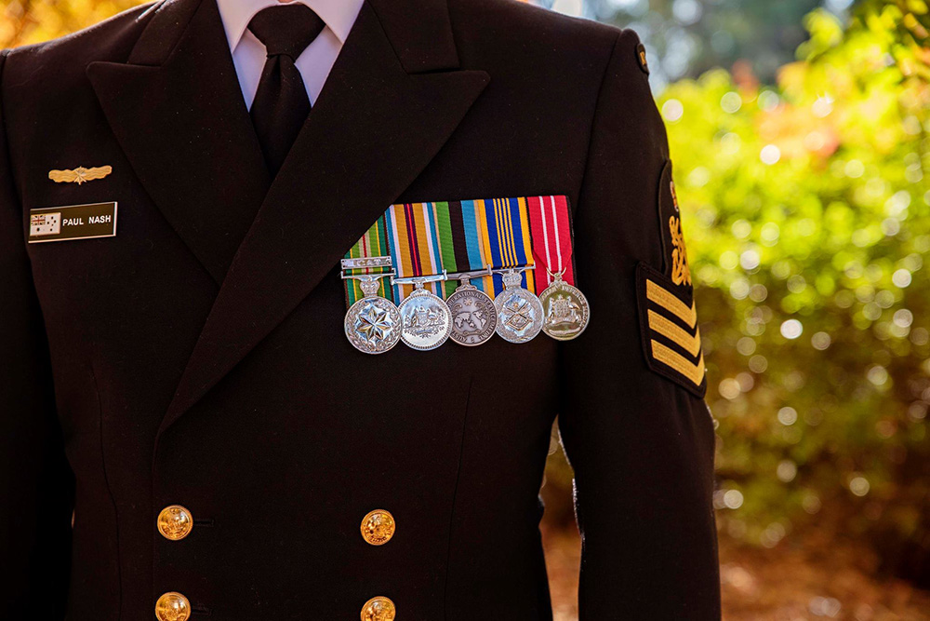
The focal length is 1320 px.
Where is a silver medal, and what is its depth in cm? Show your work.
Pixel: (517, 310)
Endpoints: (511, 270), (523, 342)
Apparent span = sqrt((523 - 511)^2 + (342 - 270)^2) = 73 px
True span ≈ 5.1 cm
Distance = focal length * true span / apparent span = 1320 * 5.1 / 73 = 92.2 cm
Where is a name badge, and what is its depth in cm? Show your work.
Pixel: (72, 222)
Endpoints: (29, 226), (115, 218)
Apparent span = sqrt((115 - 29)^2 + (226 - 218)^2) = 86 px
True span ≈ 6.2 cm
Distance = focal length * true span / apparent span = 1320 * 6.2 / 86 = 95.2 cm
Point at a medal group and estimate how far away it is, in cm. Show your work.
Pixel: (451, 271)
Endpoints: (347, 290), (570, 262)
Apparent span = sqrt((570 - 347)^2 + (290 - 262)^2) = 225 px
True span ≈ 15.8 cm
Distance = focal length * true span / apparent span = 1320 * 15.8 / 225 = 92.7 cm
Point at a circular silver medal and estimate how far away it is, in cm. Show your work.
Pixel: (373, 321)
Endpoints: (368, 278), (376, 353)
Apparent span = sqrt((376 - 368)^2 + (353 - 278)^2) = 75 px
True span ≈ 5.1 cm
Distance = focal length * true span / apparent span = 1320 * 5.1 / 75 = 89.8 cm
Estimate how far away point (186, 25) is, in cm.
97.0
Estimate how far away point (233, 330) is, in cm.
88.8
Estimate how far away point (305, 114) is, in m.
0.94
